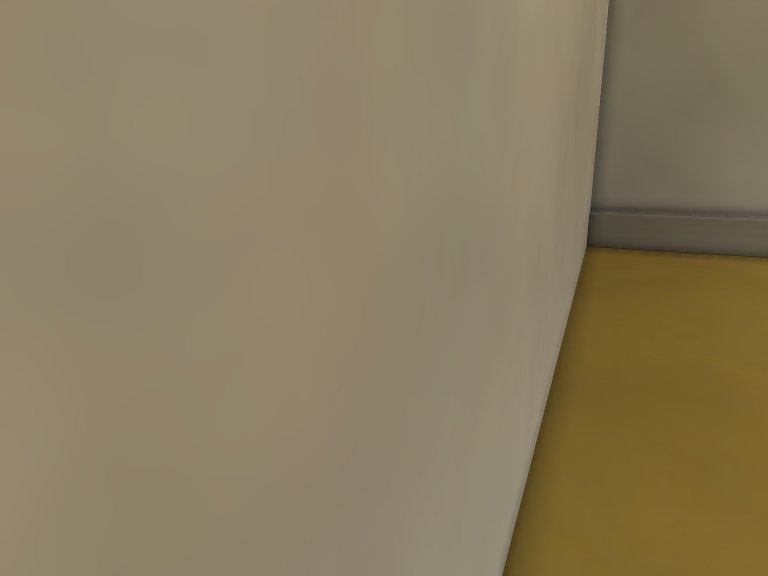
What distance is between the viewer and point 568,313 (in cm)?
103.7

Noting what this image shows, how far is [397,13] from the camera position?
0.517ft

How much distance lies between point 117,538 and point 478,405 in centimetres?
26.7

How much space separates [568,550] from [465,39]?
51.7 cm

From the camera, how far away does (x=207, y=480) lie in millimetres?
100

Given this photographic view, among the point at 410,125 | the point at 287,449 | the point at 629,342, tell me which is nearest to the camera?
the point at 287,449

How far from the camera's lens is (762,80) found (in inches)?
46.86

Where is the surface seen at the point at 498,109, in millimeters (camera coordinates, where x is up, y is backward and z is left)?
(104, -294, -67)

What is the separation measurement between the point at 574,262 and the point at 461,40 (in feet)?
2.98

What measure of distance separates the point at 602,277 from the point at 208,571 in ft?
4.15

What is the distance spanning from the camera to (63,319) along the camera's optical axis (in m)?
0.07

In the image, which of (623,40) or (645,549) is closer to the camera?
(645,549)

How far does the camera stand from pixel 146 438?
8.5cm

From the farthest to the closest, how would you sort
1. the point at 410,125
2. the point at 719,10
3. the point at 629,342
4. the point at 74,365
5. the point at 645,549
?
the point at 719,10
the point at 629,342
the point at 645,549
the point at 410,125
the point at 74,365

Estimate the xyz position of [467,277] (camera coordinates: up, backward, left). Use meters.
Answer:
(0.006, -0.268, -0.044)

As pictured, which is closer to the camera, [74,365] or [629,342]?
[74,365]

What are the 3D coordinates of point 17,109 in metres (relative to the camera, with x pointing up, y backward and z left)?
(0.022, -0.062, 0.045)

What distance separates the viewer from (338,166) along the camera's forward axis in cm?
13.4

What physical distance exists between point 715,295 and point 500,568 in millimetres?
889

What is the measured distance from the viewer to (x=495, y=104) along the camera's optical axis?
0.29m

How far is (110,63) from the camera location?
0.07m

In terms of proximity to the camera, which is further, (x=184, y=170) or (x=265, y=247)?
(x=265, y=247)
